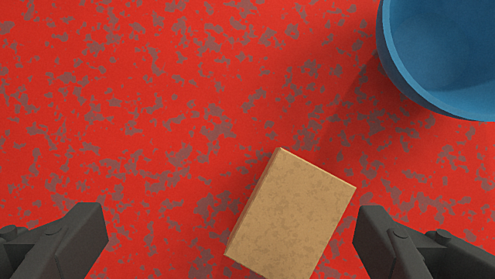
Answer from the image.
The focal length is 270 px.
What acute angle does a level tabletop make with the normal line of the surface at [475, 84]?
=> 36 degrees
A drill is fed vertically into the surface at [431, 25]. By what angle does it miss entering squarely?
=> 0 degrees
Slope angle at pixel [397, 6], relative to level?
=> 56 degrees
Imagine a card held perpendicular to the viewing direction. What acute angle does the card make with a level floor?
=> 3 degrees
